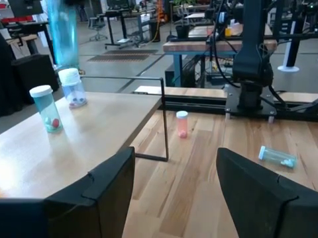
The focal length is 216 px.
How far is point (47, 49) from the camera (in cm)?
372.1
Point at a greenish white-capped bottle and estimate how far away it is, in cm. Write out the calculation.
Pixel: (48, 111)
Endpoints: (38, 86), (58, 131)
Size in pixels = √((58 − 38)² + (131 − 86)²) = 49 px
Physical size ≈ 6.7 cm
Distance = focal length × physical size ÷ size in pixels = 216 × 6.7 ÷ 49 = 29.5 cm
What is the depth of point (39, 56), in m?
2.870
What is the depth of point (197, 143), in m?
0.488
